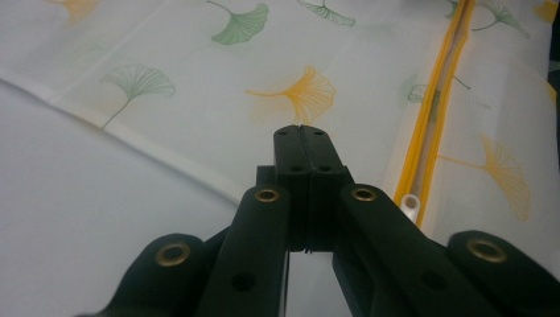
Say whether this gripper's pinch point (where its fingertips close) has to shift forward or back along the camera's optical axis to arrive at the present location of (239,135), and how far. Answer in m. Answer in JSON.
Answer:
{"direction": "forward", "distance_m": 0.068}

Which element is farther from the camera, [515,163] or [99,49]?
[99,49]

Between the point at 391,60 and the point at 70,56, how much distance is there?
0.837 ft

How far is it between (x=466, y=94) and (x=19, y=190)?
11.37 inches

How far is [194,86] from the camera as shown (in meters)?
0.206

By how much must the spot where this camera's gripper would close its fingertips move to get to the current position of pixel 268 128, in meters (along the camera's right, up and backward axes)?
(-0.017, 0.021, -0.071)

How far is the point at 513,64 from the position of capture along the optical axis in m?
0.219

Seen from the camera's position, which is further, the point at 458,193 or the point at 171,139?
the point at 171,139

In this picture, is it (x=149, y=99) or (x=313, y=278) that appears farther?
(x=149, y=99)

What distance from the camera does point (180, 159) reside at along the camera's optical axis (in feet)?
0.559

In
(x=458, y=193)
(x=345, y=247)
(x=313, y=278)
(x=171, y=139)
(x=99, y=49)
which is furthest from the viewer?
(x=99, y=49)

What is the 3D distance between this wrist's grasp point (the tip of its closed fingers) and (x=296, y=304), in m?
0.064

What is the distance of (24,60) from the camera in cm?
22.8

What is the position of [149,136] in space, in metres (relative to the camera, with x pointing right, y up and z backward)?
(-0.082, 0.014, -0.181)

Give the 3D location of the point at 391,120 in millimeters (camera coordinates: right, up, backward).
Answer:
(72, 24, -184)

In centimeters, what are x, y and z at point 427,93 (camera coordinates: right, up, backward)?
(10.2, 4.6, -19.9)

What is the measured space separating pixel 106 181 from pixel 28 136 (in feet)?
0.244

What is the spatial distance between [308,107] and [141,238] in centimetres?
12.5

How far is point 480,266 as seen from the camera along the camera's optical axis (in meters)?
0.051

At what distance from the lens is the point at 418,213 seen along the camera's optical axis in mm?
145

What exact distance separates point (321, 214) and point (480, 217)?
0.378 ft

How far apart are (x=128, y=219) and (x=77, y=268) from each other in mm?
31

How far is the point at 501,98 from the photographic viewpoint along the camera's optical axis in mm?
196

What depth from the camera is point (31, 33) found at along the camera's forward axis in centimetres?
24.7

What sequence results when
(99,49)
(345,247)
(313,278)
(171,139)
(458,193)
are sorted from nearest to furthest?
(345,247) < (313,278) < (458,193) < (171,139) < (99,49)

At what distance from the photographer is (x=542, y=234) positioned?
0.139 m

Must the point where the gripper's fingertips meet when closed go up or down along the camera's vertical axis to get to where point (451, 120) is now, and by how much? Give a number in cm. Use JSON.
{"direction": "up", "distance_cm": 2.6}
